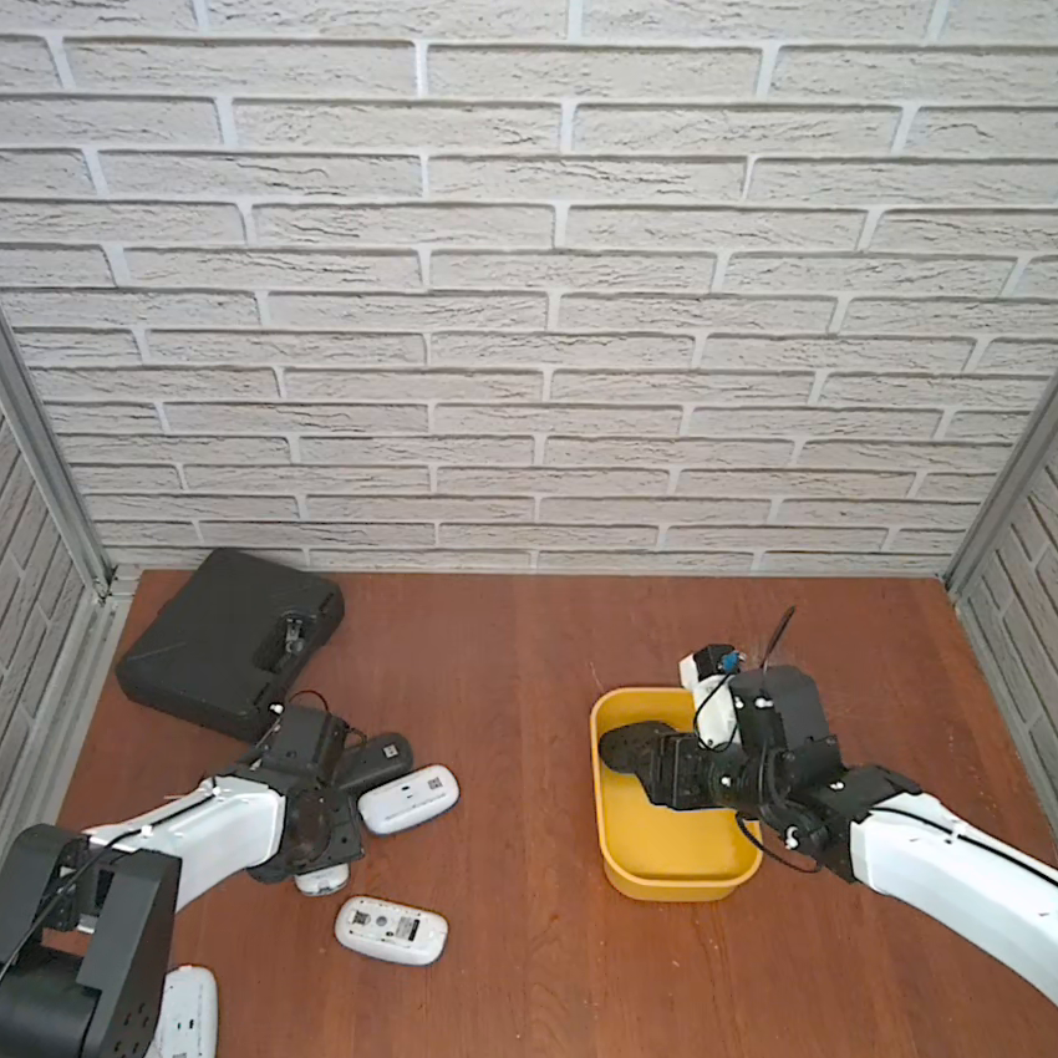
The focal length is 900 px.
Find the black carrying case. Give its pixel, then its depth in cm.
(220, 652), 107.0 cm
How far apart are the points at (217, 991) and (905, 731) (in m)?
0.82
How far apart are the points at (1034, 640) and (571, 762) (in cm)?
59.3
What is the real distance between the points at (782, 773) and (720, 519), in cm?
59.3
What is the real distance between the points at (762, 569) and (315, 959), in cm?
79.2
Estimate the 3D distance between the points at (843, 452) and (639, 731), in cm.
44.0
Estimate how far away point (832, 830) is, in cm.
63.1
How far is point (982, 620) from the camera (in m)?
1.23
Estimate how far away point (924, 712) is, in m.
1.10
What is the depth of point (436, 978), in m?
0.89
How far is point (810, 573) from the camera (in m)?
1.27
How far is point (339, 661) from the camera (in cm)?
113.9
